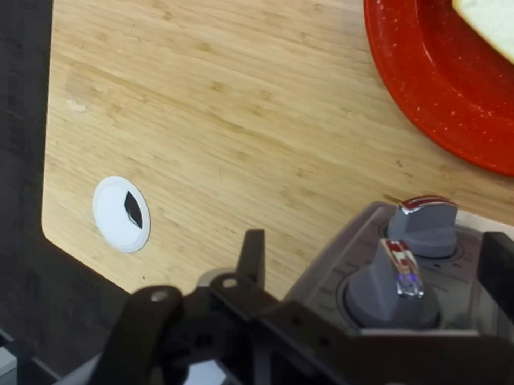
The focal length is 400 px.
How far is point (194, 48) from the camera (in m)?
0.375
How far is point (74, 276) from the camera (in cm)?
199.6
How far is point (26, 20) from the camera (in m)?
1.745
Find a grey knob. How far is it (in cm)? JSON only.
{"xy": [422, 222], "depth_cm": 19.5}
